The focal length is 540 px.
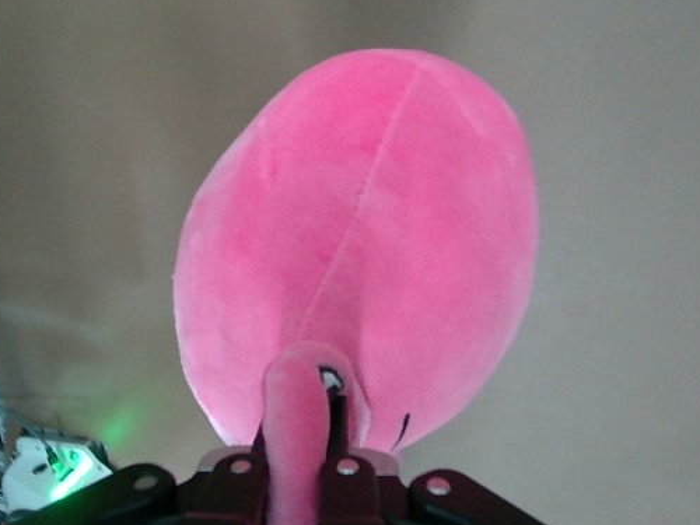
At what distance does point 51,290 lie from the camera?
0.750 m

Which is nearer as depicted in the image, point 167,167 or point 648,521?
point 167,167

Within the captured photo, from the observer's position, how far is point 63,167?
64.3cm

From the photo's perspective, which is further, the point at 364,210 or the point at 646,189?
the point at 646,189

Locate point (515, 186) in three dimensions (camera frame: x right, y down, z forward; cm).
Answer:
(6.2, -2.8, 20.3)

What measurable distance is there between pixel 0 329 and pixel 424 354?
861 mm

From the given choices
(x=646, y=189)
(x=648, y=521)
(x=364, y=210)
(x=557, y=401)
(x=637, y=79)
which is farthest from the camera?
(x=648, y=521)

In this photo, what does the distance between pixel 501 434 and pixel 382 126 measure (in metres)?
0.559

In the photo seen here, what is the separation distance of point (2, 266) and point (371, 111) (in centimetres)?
76.1

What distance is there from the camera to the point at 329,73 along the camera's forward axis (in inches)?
7.87

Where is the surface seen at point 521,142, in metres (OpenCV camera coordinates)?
(0.072, -0.050, 0.226)

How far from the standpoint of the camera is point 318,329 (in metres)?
0.161

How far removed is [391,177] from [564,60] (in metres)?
0.348

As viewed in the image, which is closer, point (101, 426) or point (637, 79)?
point (637, 79)

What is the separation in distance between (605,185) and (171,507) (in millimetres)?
476

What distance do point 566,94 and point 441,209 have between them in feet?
1.125

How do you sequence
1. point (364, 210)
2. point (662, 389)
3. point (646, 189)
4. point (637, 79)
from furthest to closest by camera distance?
point (662, 389) > point (646, 189) > point (637, 79) > point (364, 210)

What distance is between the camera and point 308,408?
0.446ft

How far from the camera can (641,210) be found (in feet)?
1.609

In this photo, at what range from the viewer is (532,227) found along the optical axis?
0.692ft

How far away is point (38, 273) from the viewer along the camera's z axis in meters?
0.742

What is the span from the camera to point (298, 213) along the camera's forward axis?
6.92 inches

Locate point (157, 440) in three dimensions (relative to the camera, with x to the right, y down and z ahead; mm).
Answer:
(-297, 274, 838)
